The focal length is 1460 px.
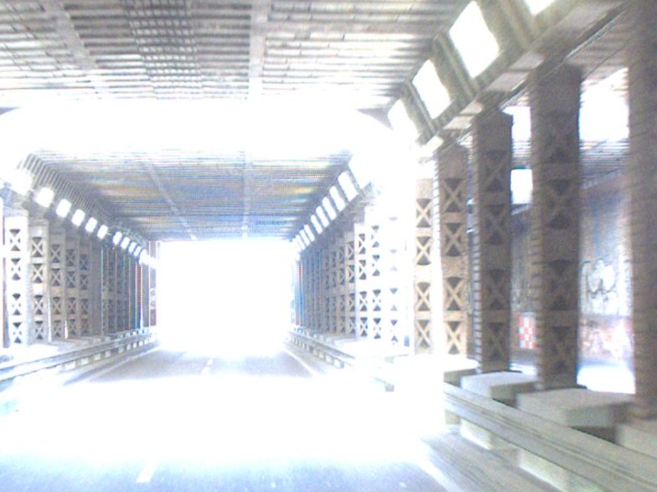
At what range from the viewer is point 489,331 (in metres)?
17.2

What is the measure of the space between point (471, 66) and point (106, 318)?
3540cm

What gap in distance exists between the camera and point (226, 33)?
705 inches

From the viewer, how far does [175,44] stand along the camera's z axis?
18484 millimetres

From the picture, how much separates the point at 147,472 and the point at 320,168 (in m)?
20.7

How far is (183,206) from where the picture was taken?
45.6 meters

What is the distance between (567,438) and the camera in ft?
35.6

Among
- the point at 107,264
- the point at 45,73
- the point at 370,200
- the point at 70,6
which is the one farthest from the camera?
the point at 107,264

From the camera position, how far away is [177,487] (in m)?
13.0

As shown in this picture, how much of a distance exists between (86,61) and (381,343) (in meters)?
12.4

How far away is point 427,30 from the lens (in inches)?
695

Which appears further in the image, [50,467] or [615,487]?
[50,467]

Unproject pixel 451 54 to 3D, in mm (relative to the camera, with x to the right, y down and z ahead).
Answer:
(1497, -2217, 17966)

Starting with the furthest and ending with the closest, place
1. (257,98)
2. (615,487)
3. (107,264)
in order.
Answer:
1. (107,264)
2. (257,98)
3. (615,487)

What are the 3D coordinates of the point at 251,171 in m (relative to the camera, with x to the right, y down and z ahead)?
(-1.85, -1.69, 34.93)

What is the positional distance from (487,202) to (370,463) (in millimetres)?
3554

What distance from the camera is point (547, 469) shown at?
12.1 metres

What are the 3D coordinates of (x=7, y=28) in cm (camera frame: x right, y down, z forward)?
(-377, -243, 1712)

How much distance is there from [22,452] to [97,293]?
3173 cm

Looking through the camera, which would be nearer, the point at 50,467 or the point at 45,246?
the point at 50,467

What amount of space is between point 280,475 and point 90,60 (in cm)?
725

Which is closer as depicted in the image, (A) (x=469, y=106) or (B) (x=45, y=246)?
(A) (x=469, y=106)

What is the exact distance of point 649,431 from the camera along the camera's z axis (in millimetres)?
9162
